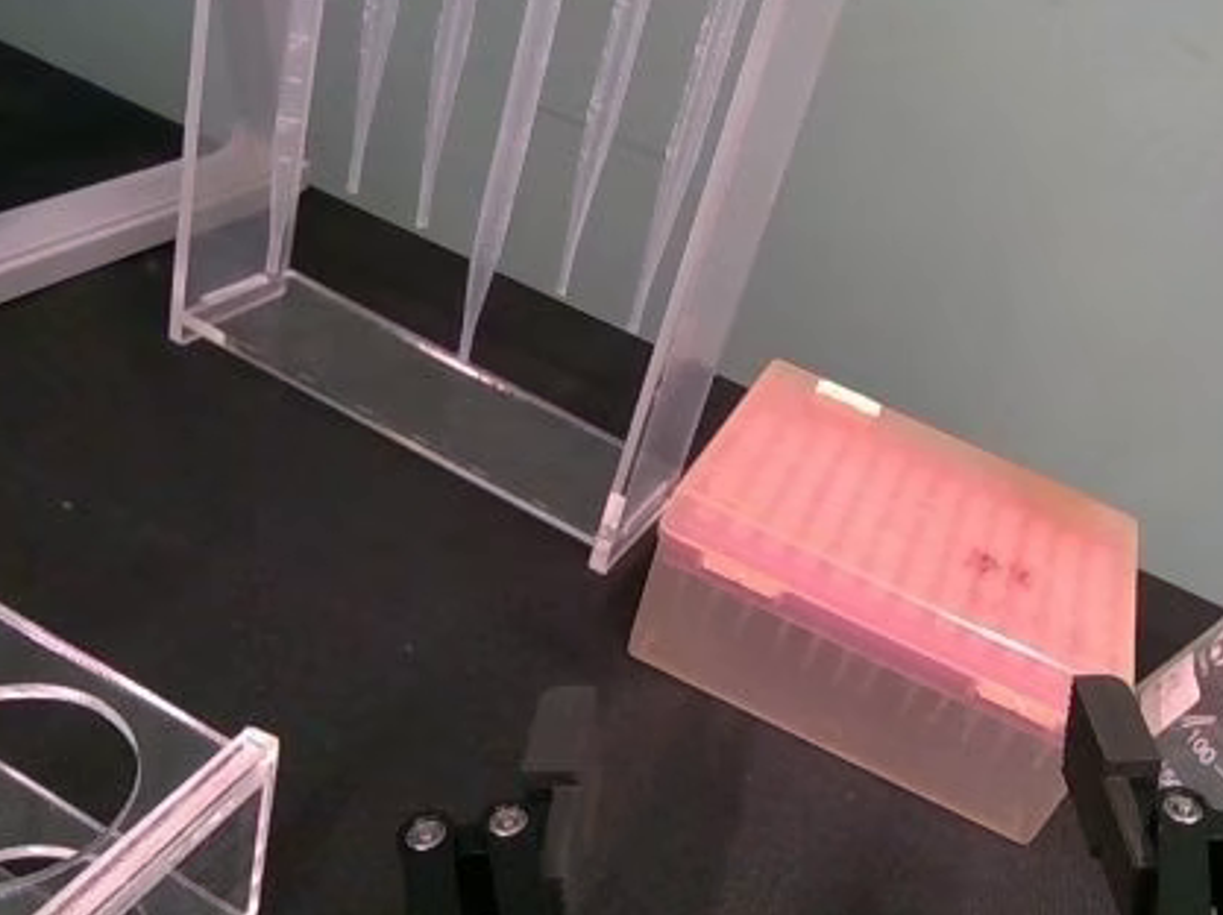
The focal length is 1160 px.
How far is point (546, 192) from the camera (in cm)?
80.4
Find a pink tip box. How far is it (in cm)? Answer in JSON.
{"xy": [875, 585], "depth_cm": 26.8}
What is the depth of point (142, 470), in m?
0.300
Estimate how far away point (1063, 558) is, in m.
0.301
